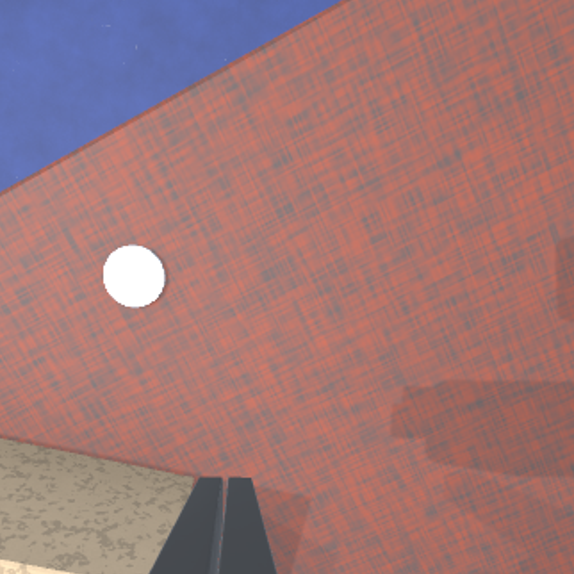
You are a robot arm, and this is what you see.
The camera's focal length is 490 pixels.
Input: Should the TCP slide left or right to align with the coin seen at (134, 275)?
Output: left
Input: Forward distance along the gripper's pointing direction, fingertips to the coin seen at (134, 275)?
Output: 0.091 m
Input: How far is point (487, 414) from where the fingertips are?
Output: 0.136 m
Input: Estimate the vertical offset, in the tool frame, from the end-effector axis to the coin seen at (134, 275).
Output: 0.038 m up
